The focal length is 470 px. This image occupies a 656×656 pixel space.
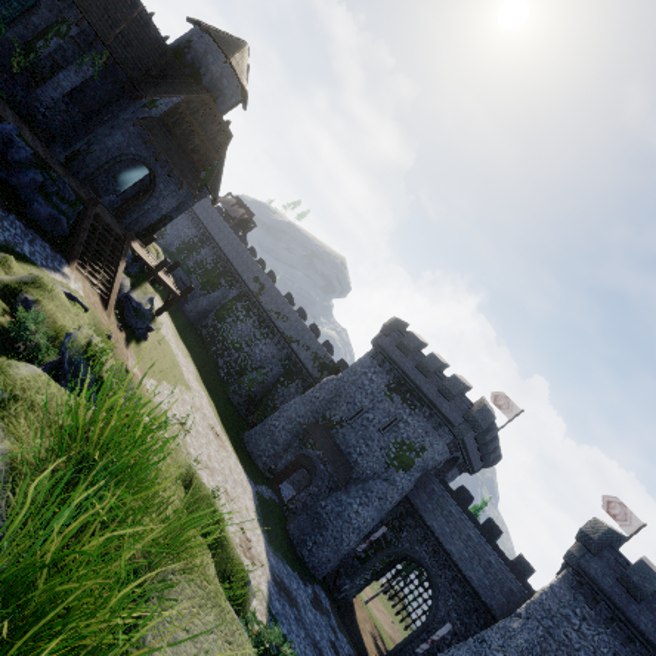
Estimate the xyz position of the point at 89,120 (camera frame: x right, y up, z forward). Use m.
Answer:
(-14.30, 12.42, 26.09)

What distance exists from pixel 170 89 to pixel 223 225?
1419 inches

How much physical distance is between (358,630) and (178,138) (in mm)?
36944

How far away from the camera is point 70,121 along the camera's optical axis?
25451 millimetres

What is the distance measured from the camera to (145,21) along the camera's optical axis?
25320 mm

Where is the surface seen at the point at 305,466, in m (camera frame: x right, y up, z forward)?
(-2.06, -11.04, 40.04)

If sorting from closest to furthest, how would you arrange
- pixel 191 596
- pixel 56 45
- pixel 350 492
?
pixel 191 596 → pixel 56 45 → pixel 350 492

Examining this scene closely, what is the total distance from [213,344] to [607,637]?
3946 centimetres

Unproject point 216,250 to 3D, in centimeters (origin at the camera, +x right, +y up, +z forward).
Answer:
(-1464, 1025, 5971)

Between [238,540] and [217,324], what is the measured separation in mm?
31612

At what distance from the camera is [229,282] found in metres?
56.5

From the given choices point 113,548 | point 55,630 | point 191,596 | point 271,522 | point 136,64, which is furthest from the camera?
point 271,522

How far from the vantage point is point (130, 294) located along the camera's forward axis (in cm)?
2626

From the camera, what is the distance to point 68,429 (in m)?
3.04

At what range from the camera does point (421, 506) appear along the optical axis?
37.8 m

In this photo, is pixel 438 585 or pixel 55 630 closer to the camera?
pixel 55 630

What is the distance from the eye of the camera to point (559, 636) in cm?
2975

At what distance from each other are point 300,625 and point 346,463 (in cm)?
1281

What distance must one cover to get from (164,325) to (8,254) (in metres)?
24.8

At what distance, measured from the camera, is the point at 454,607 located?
3466cm

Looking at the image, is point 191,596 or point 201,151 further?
point 201,151

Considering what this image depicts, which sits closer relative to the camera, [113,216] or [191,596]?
[191,596]

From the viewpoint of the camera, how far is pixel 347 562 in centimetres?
3797
